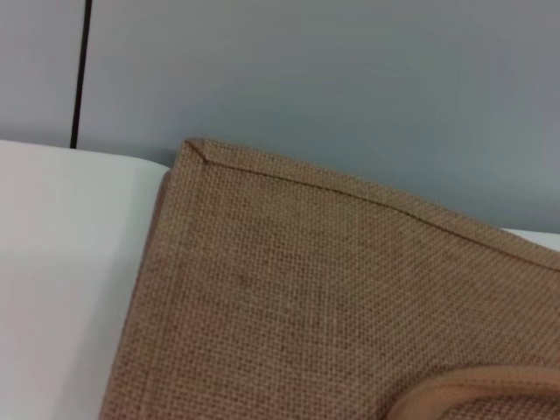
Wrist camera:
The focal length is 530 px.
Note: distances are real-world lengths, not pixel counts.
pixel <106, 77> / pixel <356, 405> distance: 7.9 inches.
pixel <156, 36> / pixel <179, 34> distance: 0.5 inches.
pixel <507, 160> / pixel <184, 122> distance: 7.7 inches.
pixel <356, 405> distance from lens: 8.7 inches.
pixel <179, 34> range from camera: 10.4 inches.
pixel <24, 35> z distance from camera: 10.5 inches.
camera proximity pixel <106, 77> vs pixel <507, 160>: Pixel <106, 77>.
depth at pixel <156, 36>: 10.4 inches.
